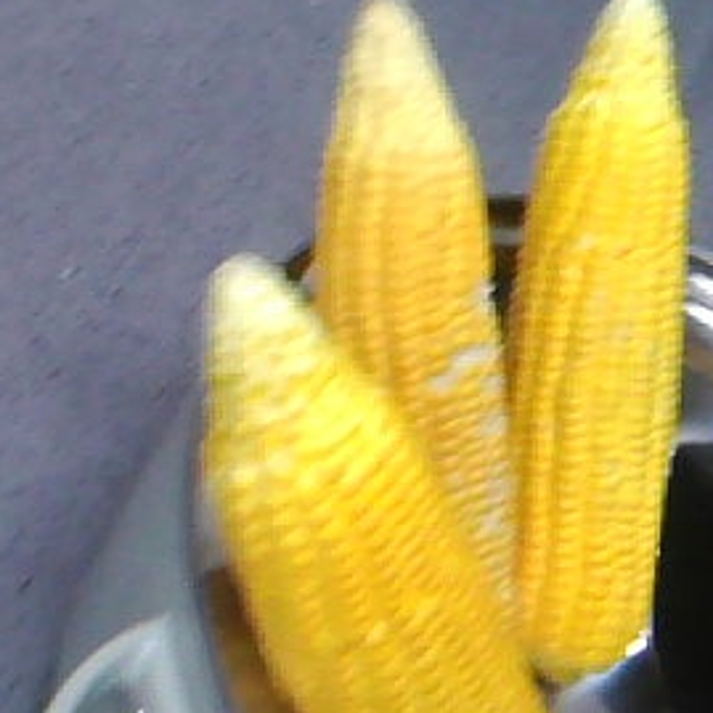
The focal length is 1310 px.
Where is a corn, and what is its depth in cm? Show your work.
Position in the image: (393, 656)
Edges: (260, 647), (470, 546)
Span in the image = √((470 − 260)² + (647 − 546)²) = 233 px
True span ≈ 4.6 cm
Depth = focal length × true span / span in the image = 1310 × 4.6 / 233 = 25.9 cm
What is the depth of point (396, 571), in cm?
24.2
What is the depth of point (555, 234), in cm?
35.4
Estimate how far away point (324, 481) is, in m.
0.233
